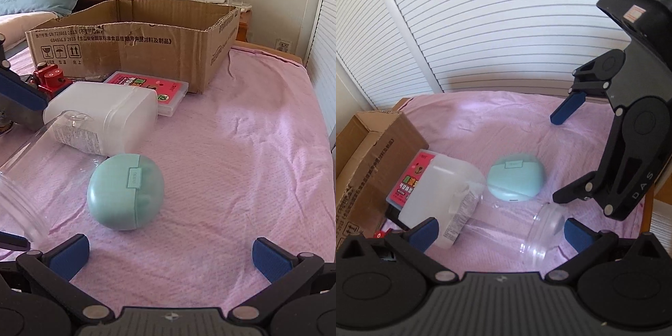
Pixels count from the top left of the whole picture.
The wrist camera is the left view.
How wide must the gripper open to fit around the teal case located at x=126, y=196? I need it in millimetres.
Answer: 50
